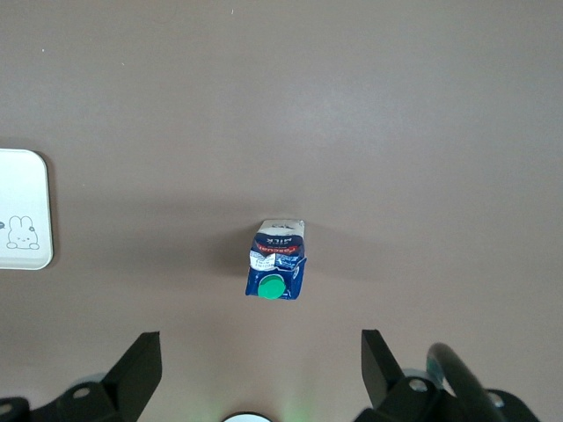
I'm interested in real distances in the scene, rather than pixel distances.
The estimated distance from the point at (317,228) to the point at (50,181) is 49.1 cm.
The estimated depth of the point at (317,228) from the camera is 62.5 cm.
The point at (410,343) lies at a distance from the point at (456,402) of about 62.9 cm.
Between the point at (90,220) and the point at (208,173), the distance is 23.9 cm.
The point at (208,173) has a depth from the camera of 60.9 cm.
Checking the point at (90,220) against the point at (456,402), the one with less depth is the point at (456,402).
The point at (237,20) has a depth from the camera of 56.4 cm.
